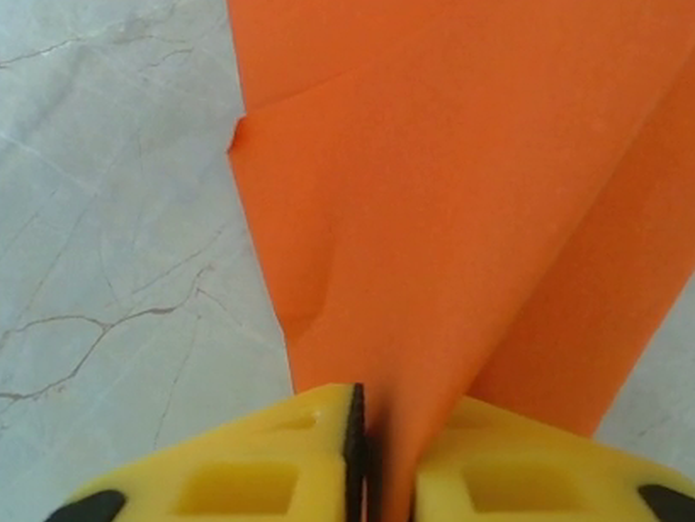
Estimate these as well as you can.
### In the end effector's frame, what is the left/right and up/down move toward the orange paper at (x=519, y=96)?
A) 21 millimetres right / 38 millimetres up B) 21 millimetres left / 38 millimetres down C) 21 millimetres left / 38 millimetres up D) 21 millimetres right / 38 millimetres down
A

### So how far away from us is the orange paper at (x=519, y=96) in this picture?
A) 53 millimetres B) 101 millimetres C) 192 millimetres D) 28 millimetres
B

